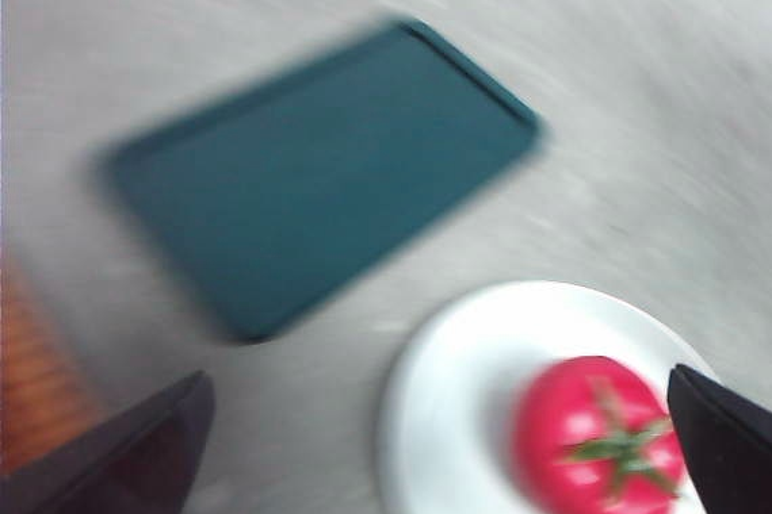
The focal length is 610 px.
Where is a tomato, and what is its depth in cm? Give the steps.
Position in the image: (597, 453)
Opposite edges: (522, 395), (673, 499)
Span in the image = sqrt((673 - 522)**2 + (499 - 395)**2) = 183 px
Real span ~ 7.6 cm
Depth = focal length * real span / span in the image = 610 * 7.6 / 183 = 25.3 cm
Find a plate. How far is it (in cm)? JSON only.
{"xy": [455, 506], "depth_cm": 29.4}
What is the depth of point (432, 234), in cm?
38.3
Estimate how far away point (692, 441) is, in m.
0.111
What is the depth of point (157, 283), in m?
0.337
